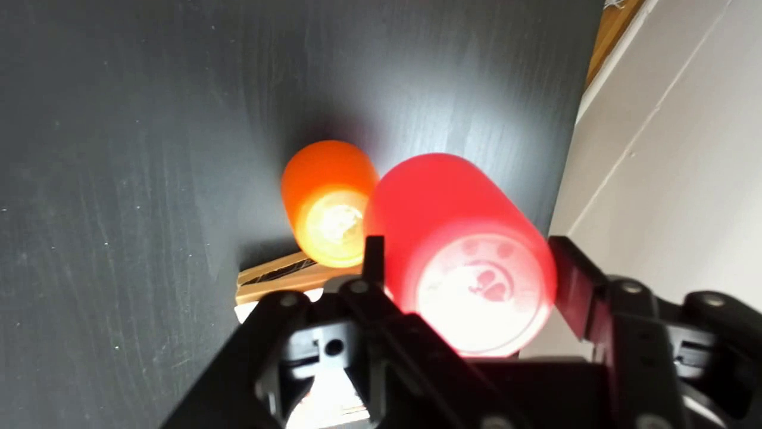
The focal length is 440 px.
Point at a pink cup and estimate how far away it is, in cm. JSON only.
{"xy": [443, 200], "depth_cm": 16.2}
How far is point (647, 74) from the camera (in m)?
0.729
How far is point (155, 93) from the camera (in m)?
0.292
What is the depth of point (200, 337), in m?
0.354
